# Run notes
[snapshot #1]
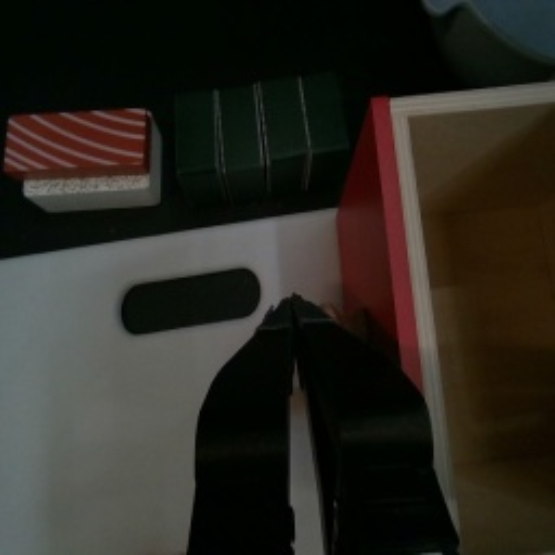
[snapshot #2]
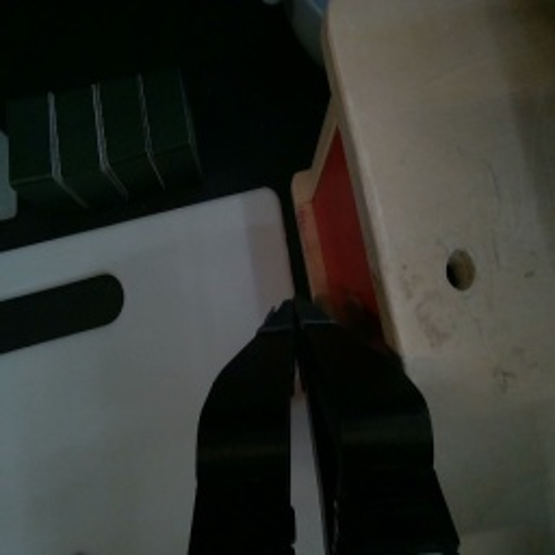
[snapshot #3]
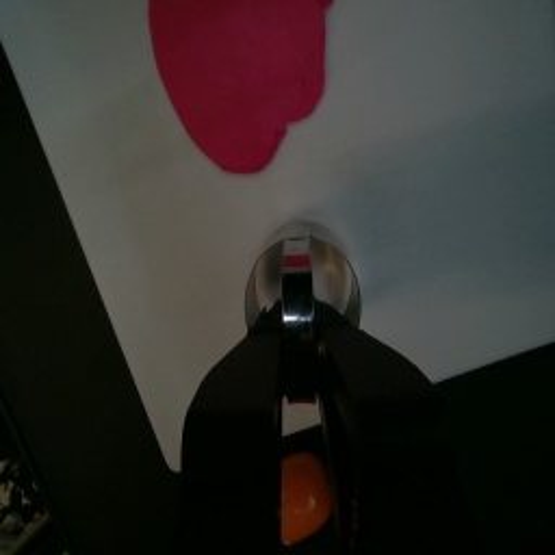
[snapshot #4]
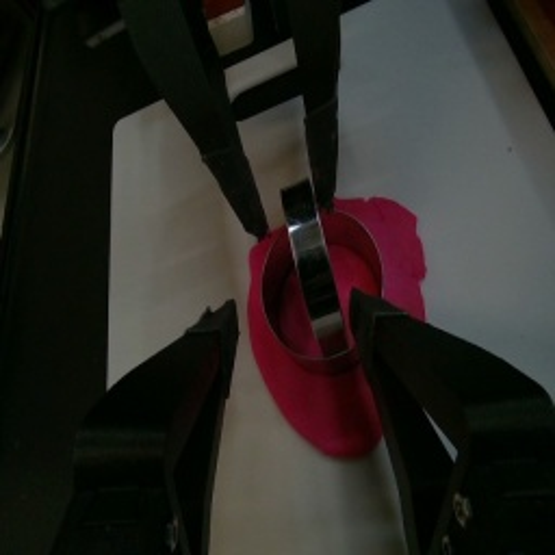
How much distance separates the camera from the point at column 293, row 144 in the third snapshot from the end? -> 21.6 centimetres
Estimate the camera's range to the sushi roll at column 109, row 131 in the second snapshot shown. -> 16.0 centimetres
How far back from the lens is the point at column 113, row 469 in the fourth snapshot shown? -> 7.0 centimetres
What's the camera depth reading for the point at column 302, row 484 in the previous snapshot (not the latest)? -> 19.0 centimetres
